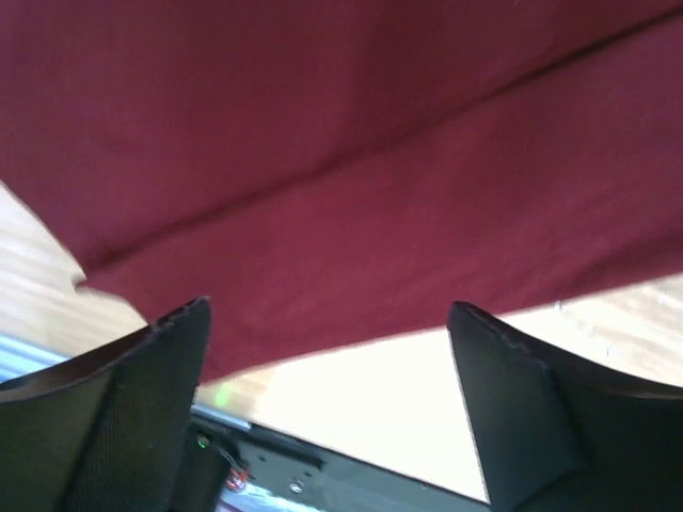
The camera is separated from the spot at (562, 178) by 170 mm.
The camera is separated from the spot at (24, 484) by 62 mm.
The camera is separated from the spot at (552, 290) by 202 mm.
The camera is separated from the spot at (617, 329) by 213 mm.
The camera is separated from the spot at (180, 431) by 121 mm.
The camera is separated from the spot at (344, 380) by 276 mm.
